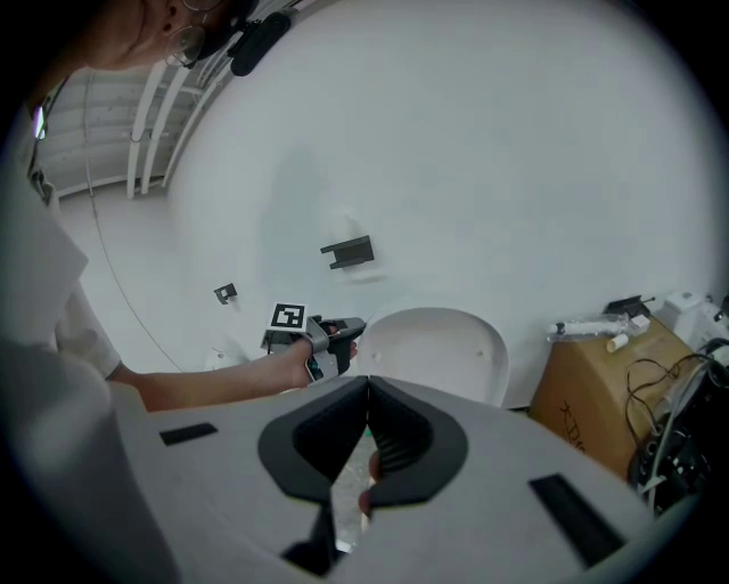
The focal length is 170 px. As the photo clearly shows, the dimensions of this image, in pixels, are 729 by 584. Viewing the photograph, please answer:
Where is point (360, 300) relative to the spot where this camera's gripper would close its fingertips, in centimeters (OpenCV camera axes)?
(-3.2, -2.1, 64.2)

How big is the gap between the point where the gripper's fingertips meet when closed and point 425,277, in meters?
0.564

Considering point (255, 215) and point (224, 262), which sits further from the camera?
point (224, 262)

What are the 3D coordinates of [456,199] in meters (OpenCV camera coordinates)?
(0.278, -0.303, 0.479)

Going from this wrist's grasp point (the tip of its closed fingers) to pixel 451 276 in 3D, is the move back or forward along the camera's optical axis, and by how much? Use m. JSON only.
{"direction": "forward", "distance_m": 0.475}

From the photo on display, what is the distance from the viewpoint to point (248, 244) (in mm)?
863

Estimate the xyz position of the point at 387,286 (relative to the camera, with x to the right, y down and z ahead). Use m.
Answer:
(0.073, -0.026, 0.681)

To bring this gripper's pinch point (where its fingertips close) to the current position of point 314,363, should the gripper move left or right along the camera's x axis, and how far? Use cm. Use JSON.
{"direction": "left", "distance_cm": 7.8}

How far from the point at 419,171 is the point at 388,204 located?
0.151 metres

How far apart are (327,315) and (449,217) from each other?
0.686 metres

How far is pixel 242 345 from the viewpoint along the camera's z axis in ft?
4.602

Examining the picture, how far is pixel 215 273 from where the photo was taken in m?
1.117

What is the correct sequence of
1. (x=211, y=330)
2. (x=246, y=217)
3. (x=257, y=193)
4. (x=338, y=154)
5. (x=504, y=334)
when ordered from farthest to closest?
(x=211, y=330) > (x=246, y=217) > (x=257, y=193) > (x=504, y=334) > (x=338, y=154)

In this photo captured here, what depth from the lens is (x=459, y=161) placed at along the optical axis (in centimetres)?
42.7

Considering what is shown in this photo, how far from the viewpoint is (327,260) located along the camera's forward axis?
28.64 inches

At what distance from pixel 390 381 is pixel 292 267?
0.837 metres

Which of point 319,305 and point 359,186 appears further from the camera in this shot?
point 319,305

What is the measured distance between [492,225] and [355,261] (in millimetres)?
484

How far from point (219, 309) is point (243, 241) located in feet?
3.017

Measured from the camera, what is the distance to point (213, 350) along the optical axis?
3.975ft

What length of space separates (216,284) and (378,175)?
59.17 inches

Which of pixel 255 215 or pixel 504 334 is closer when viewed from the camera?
pixel 504 334

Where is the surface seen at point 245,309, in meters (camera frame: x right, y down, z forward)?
(-0.935, 0.123, 1.132)

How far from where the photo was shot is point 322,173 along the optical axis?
1.909 ft

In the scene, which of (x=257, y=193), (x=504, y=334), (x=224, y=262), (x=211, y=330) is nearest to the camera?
(x=504, y=334)

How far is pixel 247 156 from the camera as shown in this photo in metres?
0.647

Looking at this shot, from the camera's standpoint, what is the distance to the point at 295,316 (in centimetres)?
27.4
